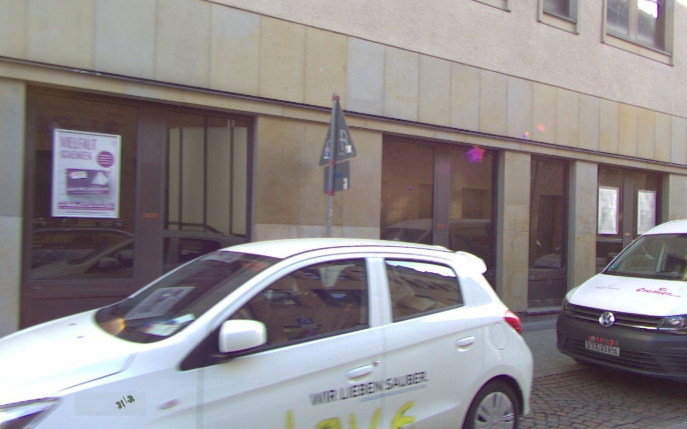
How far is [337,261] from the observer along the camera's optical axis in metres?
3.07

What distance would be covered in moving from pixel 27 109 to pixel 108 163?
2.92 ft

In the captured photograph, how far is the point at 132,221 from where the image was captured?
5.45 metres

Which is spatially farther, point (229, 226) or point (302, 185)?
point (229, 226)

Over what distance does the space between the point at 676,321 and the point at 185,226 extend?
5.18 m

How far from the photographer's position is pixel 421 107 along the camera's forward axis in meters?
7.33

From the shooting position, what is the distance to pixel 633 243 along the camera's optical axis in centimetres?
644

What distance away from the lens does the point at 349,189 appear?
6671 mm

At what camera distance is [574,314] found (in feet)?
17.9

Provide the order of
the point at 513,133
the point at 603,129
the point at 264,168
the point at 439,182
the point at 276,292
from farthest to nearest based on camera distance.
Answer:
the point at 603,129
the point at 513,133
the point at 439,182
the point at 264,168
the point at 276,292

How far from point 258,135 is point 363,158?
1517mm

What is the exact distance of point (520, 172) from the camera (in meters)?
8.44

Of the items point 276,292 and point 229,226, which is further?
point 229,226

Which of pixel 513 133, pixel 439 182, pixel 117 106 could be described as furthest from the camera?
pixel 513 133

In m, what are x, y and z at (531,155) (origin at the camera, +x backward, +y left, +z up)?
(-8.70, -3.19, 0.96)

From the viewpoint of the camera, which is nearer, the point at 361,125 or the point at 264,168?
the point at 264,168

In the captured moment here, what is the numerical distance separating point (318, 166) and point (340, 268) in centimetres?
352

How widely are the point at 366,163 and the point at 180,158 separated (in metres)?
2.47

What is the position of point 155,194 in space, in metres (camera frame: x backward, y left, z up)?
(-5.62, 2.13, 0.22)

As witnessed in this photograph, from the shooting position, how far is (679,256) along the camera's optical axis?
24.0 feet

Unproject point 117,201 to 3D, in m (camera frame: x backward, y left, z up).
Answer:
(-5.36, 2.45, 0.14)

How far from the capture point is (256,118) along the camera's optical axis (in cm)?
604

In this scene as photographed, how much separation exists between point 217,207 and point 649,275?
488 cm
